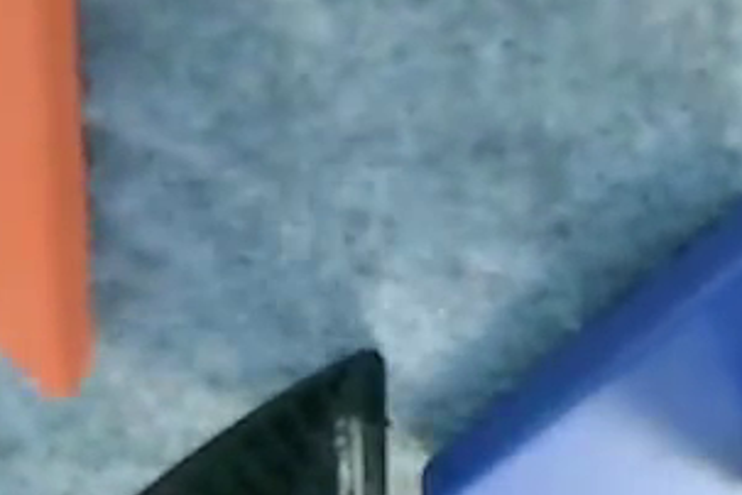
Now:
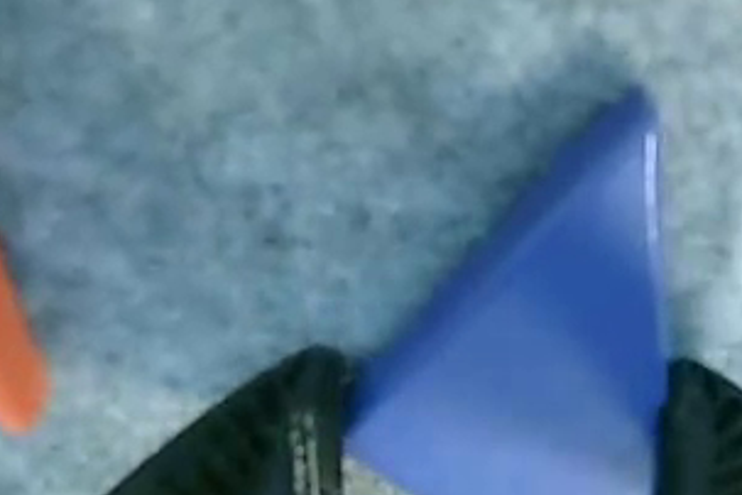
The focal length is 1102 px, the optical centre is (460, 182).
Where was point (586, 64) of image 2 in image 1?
[719, 181]
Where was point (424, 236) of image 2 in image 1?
[511, 301]
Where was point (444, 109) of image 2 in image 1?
[572, 187]
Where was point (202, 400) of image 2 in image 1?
[241, 405]
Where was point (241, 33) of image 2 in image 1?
[402, 67]
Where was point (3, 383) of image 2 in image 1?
[61, 347]
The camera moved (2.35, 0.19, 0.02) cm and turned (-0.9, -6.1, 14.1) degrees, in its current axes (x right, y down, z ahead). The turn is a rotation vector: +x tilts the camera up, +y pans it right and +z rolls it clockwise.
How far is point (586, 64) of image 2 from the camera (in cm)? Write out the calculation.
Match in image 1: (719, 181)
Lens distortion: small
Corrected for the turn = (719, 181) rotated by (0.9, 6.1, -14.1) degrees = (835, 84)
Shift in x = 835 - 586 = 249 px
Pixels from centre = 835 - 460 = 375 px
Depth = (focal length × move right - pixels from centre × move ahead) / shift = (1102 × 2.35 - 375 × 0.02) / 249 = (2589.7 - 7.5) / 249 = 2582.2 / 249 = 10.4 cm
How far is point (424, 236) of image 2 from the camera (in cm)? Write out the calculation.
Match in image 1: (511, 301)
Lens distortion: small
Corrected for the turn = (511, 301) rotated by (0.9, 6.1, -14.1) degrees = (654, 254)
Shift in x = 654 - 424 = 230 px
Pixels from centre = 654 - 460 = 194 px
Depth = (focal length × move right - pixels from centre × move ahead) / shift = (1102 × 2.35 - 194 × 0.02) / 230 = (2589.7 - 3.88) / 230 = 2585.82 / 230 = 11.2 cm
